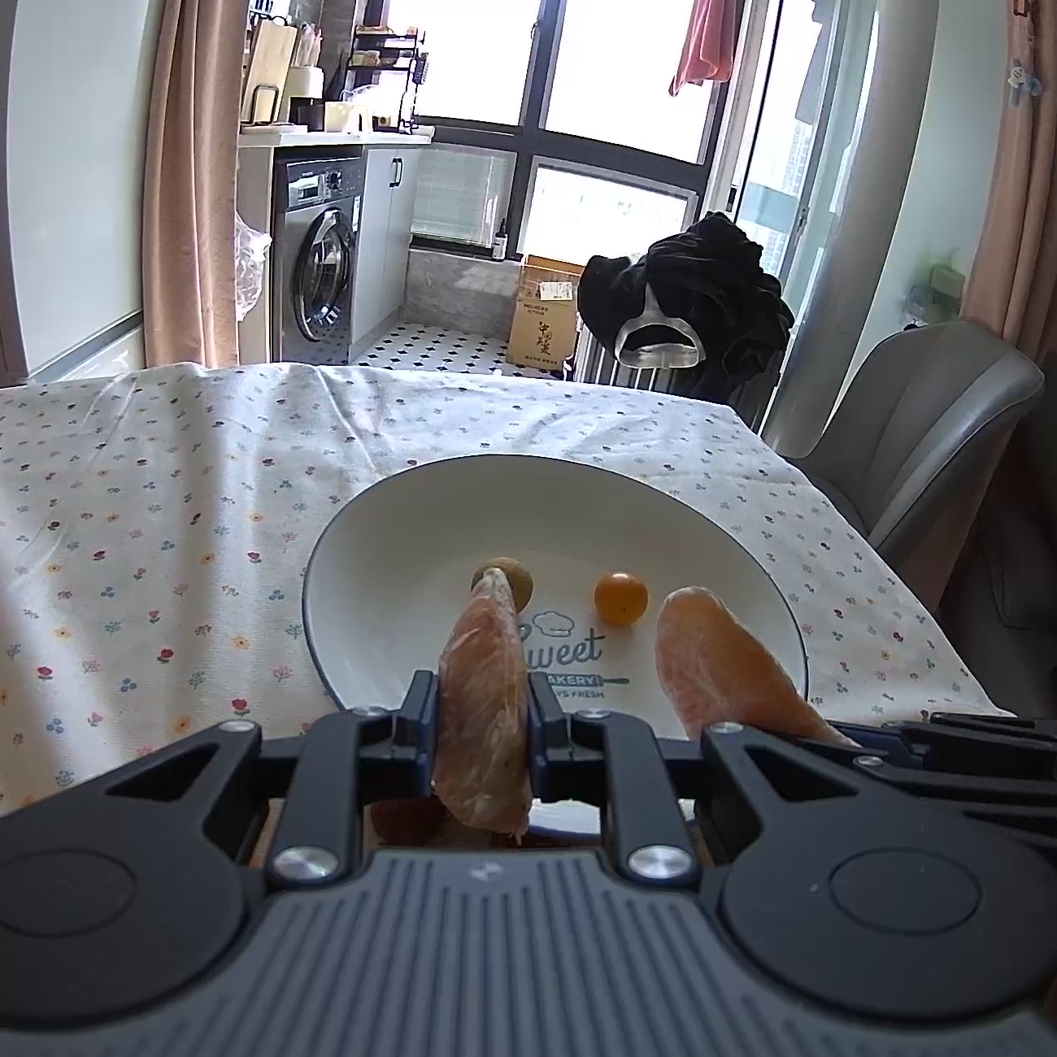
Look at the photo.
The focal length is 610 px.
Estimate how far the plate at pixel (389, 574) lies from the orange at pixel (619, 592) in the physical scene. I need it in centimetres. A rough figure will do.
10
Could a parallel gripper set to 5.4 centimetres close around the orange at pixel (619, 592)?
Yes.
